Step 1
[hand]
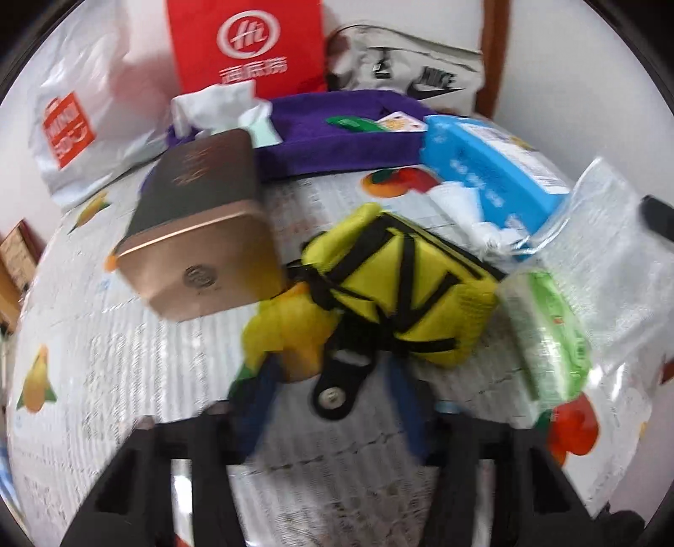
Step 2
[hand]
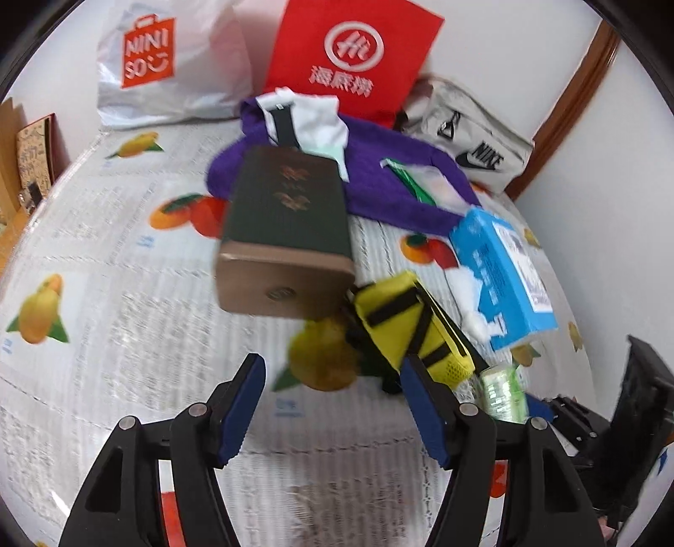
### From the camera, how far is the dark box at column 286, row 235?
0.136 m

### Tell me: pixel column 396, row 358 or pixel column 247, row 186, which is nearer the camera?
pixel column 247, row 186

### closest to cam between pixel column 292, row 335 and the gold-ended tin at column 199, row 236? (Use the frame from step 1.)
the gold-ended tin at column 199, row 236

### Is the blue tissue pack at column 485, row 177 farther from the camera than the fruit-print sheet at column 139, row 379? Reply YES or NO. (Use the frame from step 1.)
YES

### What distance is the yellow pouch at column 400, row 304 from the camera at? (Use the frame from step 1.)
0.125 m

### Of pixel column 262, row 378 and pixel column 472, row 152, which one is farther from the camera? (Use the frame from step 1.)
pixel column 472, row 152

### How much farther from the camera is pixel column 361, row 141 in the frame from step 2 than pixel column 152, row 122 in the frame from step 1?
0.120 m

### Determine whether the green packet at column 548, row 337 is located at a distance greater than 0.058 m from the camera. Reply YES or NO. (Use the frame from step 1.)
YES

